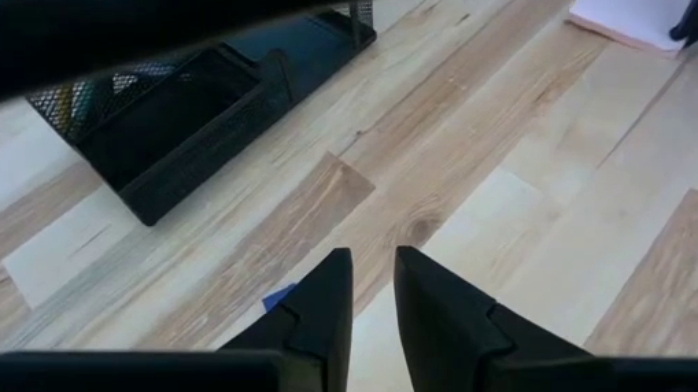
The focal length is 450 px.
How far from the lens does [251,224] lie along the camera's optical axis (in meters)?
0.256

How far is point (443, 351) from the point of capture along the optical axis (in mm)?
72

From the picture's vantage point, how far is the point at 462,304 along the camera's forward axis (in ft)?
0.245

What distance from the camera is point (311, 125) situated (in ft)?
0.955

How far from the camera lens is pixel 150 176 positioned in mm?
237

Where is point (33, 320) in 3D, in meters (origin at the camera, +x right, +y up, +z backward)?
(-0.170, -0.067, -0.232)

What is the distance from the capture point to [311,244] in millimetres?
247

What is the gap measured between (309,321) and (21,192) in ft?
0.960

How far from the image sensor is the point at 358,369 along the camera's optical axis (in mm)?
212

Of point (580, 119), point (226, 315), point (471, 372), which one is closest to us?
point (471, 372)

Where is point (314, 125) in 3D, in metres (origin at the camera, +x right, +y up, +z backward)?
(-0.023, 0.046, -0.291)

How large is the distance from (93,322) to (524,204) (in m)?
0.243

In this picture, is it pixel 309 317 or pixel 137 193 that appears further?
pixel 137 193

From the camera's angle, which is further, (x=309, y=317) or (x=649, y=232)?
(x=649, y=232)

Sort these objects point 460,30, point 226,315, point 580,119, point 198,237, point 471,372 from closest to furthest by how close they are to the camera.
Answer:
point 471,372
point 226,315
point 198,237
point 580,119
point 460,30

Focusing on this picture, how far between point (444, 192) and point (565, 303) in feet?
0.277

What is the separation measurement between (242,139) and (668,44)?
295 millimetres

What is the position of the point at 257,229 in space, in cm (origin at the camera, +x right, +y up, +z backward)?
(-5.3, -1.9, -25.3)

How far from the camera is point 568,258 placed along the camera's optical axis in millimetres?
235

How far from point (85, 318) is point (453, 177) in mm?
219

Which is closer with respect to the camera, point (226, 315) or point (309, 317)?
point (309, 317)

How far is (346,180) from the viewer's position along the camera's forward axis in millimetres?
267

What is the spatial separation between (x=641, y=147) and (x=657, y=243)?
0.064 metres
